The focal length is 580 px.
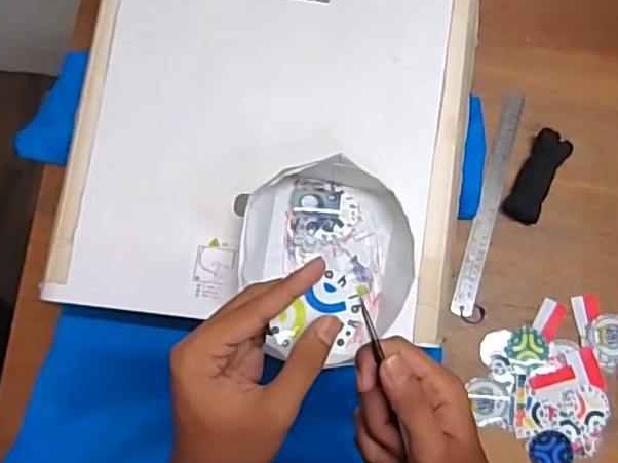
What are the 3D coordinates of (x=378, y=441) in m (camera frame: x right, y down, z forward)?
(0.046, 0.138, 0.369)

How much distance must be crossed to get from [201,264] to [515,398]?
425 millimetres

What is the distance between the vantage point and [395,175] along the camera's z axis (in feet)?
2.009

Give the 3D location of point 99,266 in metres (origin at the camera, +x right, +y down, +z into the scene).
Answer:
(-0.206, 0.037, 0.606)

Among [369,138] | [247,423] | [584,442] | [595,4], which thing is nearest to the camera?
[247,423]

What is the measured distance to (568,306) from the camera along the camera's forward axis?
2.428 ft

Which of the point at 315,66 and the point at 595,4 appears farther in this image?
the point at 595,4

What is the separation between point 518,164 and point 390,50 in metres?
0.263

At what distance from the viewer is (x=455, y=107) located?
0.633 meters

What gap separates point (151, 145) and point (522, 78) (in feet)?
1.706

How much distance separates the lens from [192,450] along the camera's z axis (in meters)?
0.329

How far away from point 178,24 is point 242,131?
0.141 meters

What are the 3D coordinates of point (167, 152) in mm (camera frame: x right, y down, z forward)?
(-141, -78, 627)

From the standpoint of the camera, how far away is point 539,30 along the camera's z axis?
854mm

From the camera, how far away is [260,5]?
66.7 centimetres

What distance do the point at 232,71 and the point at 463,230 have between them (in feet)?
1.148

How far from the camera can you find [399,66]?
2.107ft

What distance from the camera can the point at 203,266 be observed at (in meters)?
0.595

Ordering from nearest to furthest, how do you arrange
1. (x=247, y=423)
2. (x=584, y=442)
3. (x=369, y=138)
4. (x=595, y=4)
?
(x=247, y=423), (x=369, y=138), (x=584, y=442), (x=595, y=4)

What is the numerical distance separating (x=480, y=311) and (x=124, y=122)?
18.77 inches

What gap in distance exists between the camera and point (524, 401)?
703 mm

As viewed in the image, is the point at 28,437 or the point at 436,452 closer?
the point at 436,452
